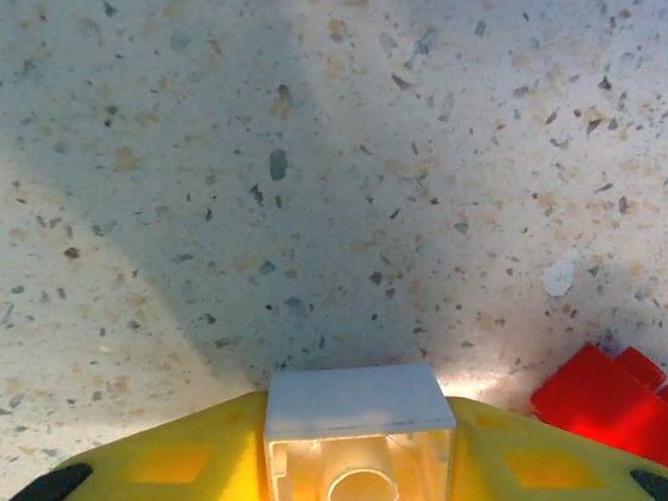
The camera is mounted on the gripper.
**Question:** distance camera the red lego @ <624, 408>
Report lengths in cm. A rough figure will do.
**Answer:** 9 centimeters.

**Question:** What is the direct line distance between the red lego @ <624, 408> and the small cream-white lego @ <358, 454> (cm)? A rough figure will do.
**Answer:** 5 centimeters.

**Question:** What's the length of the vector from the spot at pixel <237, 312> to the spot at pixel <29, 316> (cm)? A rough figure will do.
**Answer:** 4 centimeters.

